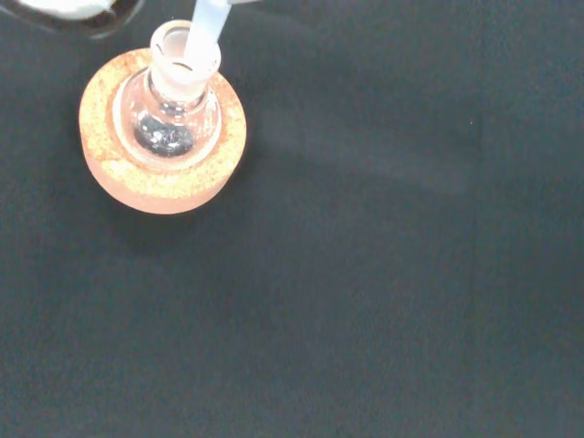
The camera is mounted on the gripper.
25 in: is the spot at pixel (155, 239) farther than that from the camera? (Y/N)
N.
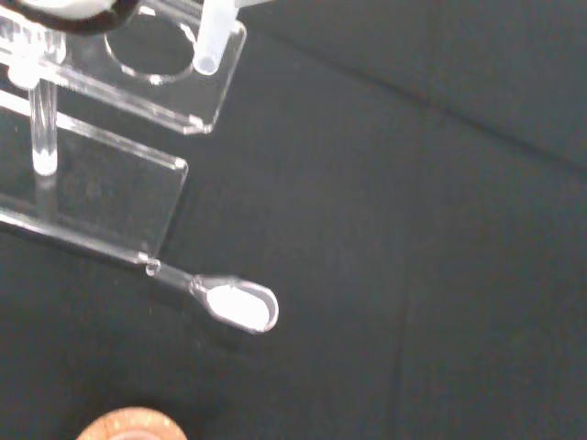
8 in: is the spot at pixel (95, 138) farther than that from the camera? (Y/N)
Y.
